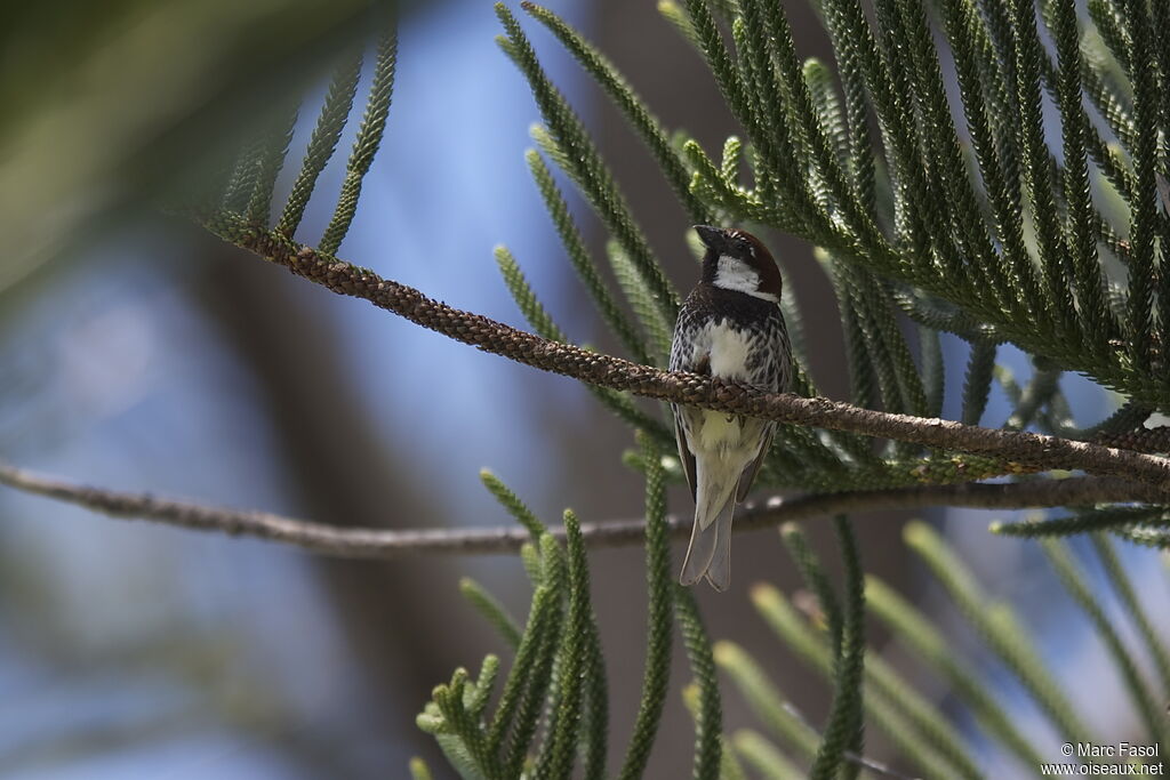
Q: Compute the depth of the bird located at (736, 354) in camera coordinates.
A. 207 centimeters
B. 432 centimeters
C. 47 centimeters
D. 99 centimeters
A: C
